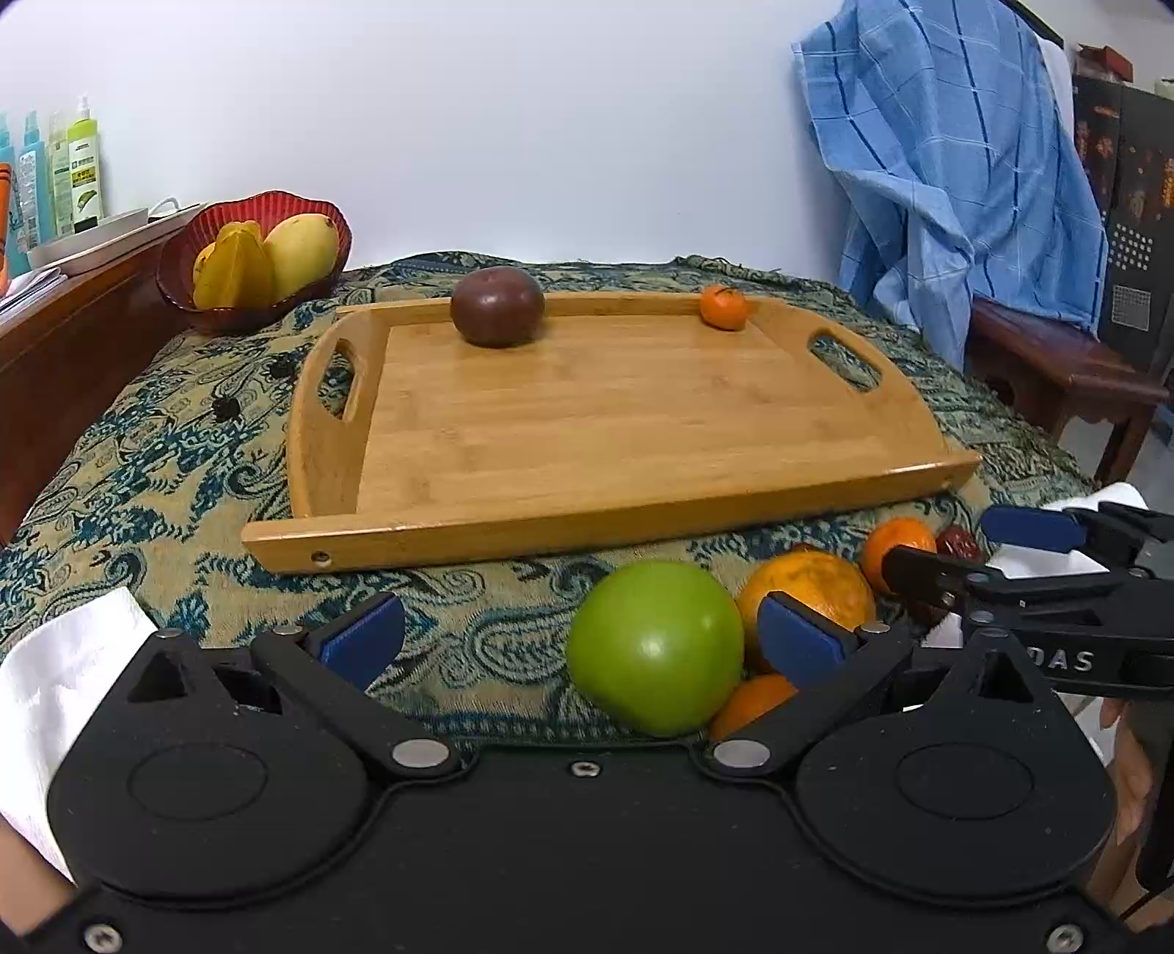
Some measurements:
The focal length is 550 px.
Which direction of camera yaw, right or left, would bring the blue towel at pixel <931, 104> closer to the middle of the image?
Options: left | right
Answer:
right
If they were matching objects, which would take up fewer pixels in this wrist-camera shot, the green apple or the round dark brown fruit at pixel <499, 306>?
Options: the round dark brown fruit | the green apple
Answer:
the round dark brown fruit
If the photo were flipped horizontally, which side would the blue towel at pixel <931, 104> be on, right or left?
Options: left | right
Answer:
left
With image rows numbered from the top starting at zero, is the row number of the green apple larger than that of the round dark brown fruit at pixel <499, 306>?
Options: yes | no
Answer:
yes
